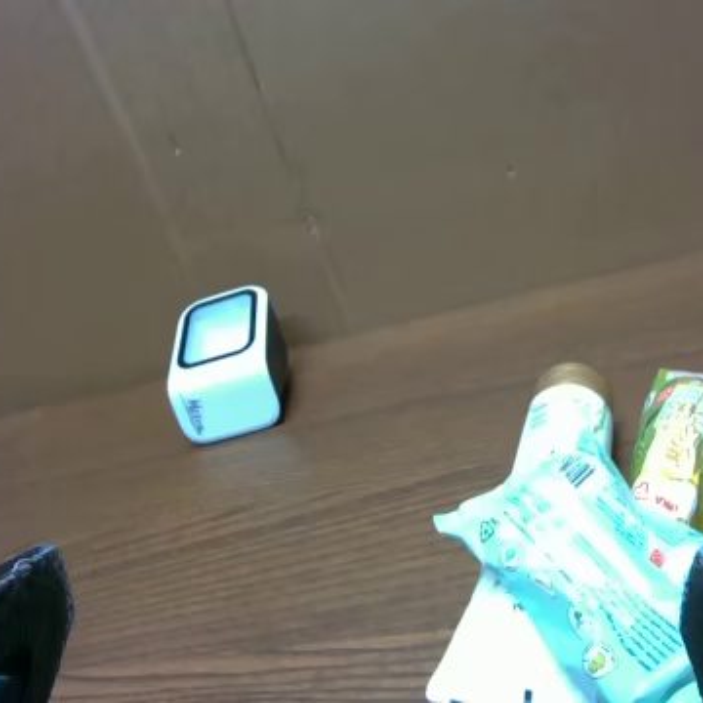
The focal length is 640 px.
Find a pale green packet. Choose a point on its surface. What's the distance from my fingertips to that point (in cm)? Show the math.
Where the fingertips would meet: at (371, 581), depth ≈ 9.5 cm
Pale green packet: at (588, 557), depth ≈ 23.6 cm
Forward = object depth − fingertip depth = 23.6 − 9.5 = 14.1 cm
Right of the fingertips ≈ 8.1 cm
Down from the fingertips ≈ 4.3 cm
Straight-line distance = √(forward² + right² + down²) = √(14.1² + 8.1² + 4.3²) = 16.8 cm
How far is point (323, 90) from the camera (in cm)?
55.5
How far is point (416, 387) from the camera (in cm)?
51.4
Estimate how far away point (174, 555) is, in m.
0.42
